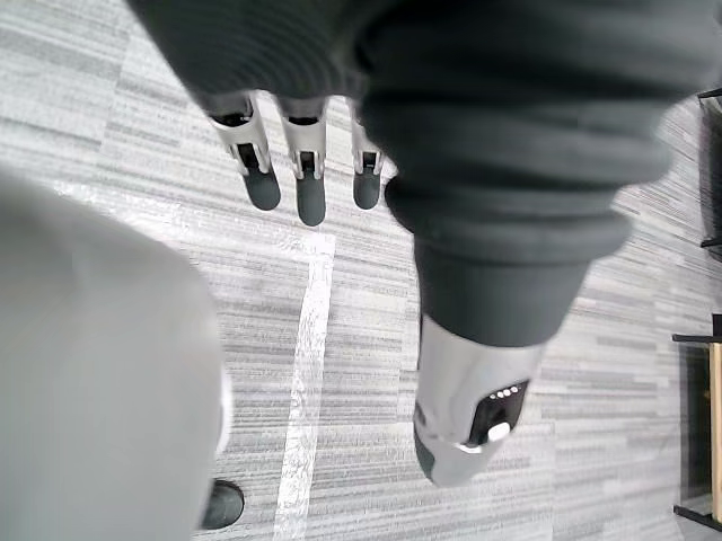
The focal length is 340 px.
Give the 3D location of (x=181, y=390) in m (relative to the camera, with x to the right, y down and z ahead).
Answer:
(-0.042, 0.024, 0.075)

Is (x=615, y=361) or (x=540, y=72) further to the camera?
(x=615, y=361)

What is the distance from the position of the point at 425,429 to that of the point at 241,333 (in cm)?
51.1

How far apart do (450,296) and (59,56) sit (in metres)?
0.679

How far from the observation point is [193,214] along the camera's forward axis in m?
0.520

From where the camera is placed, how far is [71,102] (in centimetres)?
47.0

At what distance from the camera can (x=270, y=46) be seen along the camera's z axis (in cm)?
6.7

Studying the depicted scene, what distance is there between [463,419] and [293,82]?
3.29 inches

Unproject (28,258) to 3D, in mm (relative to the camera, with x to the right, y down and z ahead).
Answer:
(-81, -5, 80)

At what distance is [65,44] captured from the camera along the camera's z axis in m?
0.472

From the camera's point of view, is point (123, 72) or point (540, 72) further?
point (123, 72)

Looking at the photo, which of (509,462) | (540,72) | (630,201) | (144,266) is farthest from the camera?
(630,201)

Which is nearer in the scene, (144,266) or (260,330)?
(144,266)

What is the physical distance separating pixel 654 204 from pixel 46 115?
1.428 meters

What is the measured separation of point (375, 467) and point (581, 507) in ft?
1.902

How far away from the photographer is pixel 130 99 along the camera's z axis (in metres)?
0.499

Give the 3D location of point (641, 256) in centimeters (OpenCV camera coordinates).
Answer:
(78.7, -6.8, 98.4)

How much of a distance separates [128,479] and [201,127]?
586mm

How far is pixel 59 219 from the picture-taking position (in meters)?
0.092

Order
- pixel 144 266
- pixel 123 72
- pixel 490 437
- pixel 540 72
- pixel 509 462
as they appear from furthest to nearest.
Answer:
pixel 509 462 → pixel 123 72 → pixel 144 266 → pixel 490 437 → pixel 540 72

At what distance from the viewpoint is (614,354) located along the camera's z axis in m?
0.902

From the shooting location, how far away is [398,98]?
54mm

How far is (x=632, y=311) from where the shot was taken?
946 mm
